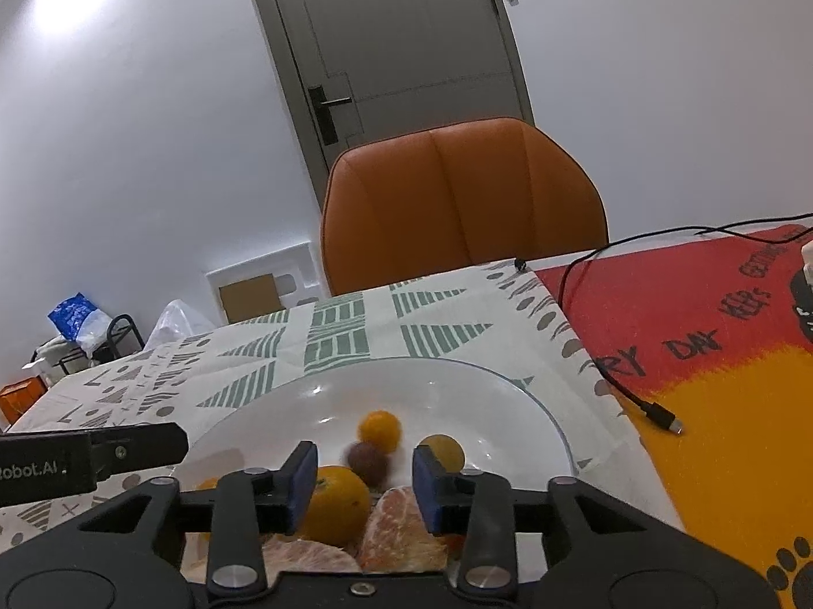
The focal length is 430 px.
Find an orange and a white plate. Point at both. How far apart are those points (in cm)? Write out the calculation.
Orange: pixel (380, 427), depth ≈ 22.3 cm
White plate: pixel (506, 433), depth ≈ 20.5 cm
Difference in the image plane ≈ 6.2 cm
Depth difference = 22.3 - 20.5 = 1.8 cm
Distance = sqrt(difference in the image plane^2 + depth difference^2) = sqrt(6.2^2 + 1.8^2) = 6.5 cm
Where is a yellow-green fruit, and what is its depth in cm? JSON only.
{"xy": [451, 448], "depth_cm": 20.8}
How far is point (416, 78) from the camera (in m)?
1.38
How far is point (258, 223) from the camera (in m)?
1.67
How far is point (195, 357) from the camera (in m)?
0.47
